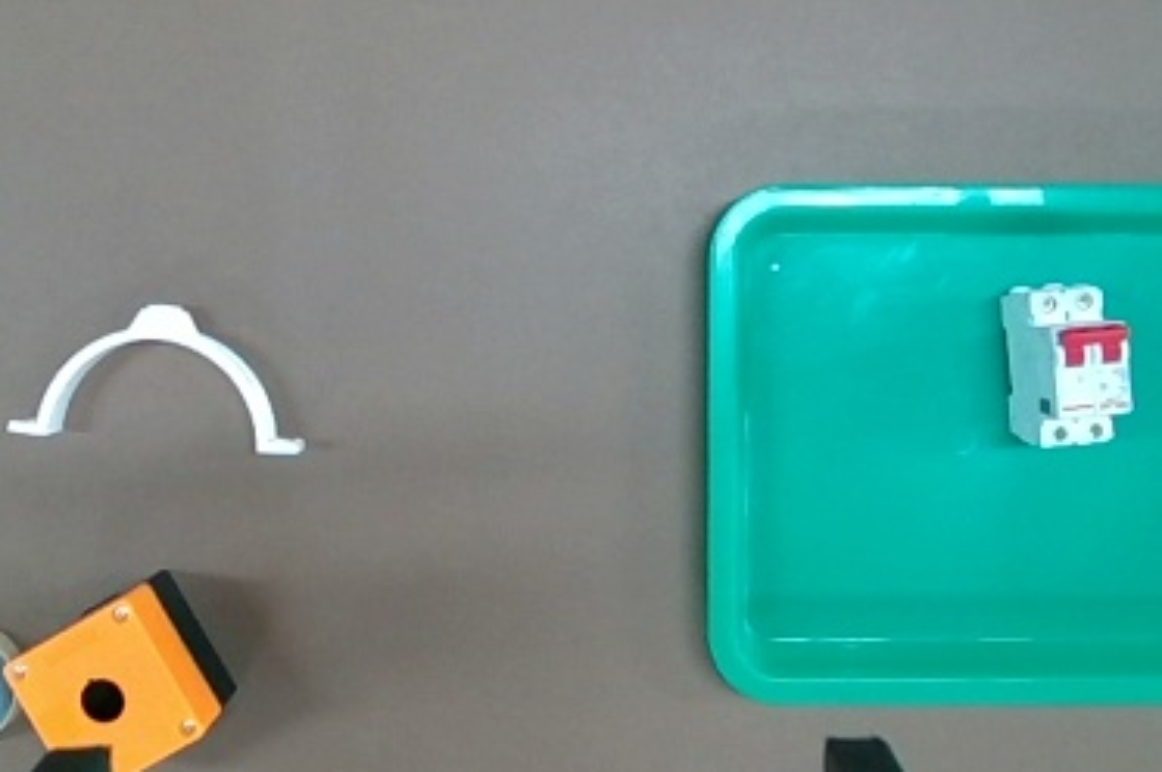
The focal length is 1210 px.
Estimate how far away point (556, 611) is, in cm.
63.8
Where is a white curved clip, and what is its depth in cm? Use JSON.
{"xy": [163, 322], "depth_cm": 62.4}
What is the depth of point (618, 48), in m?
0.627
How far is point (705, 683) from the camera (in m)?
0.638
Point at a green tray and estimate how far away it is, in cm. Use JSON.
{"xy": [904, 555], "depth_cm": 63.3}
